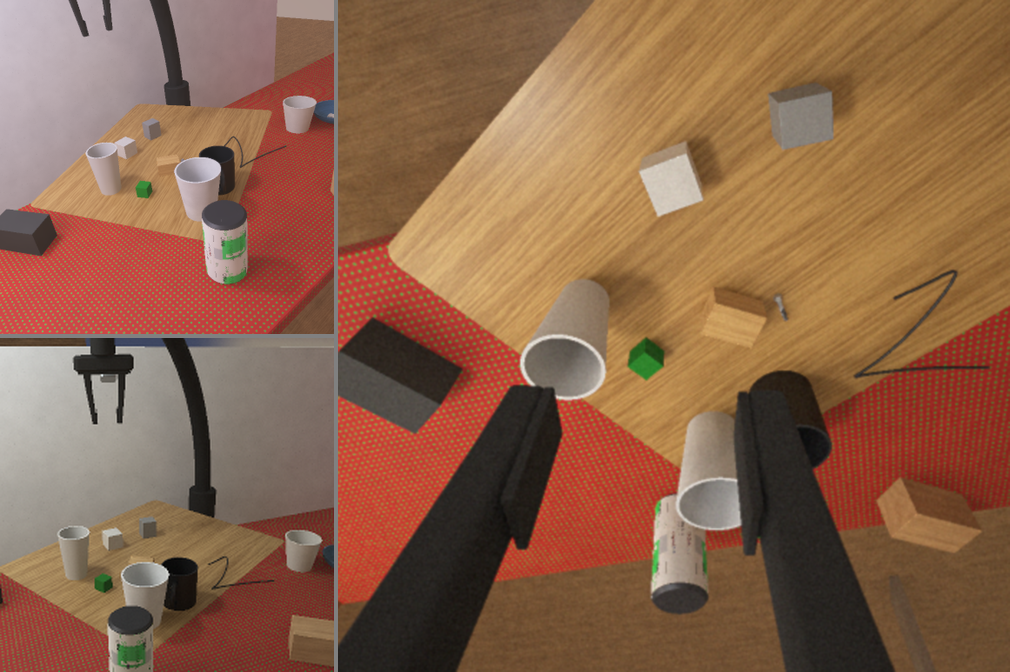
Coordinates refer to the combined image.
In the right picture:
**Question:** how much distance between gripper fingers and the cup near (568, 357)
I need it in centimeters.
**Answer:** Approximately 32 cm

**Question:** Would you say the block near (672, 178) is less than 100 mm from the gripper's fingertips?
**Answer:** No

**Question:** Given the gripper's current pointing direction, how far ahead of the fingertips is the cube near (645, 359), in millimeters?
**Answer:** Approximately 275 mm

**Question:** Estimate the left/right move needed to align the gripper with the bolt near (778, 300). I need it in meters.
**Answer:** Right: 0.09 m

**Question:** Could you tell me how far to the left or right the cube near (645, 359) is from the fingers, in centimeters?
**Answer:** Left: 3 cm

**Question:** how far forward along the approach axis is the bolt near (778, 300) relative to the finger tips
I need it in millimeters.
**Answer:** Approximately 298 mm

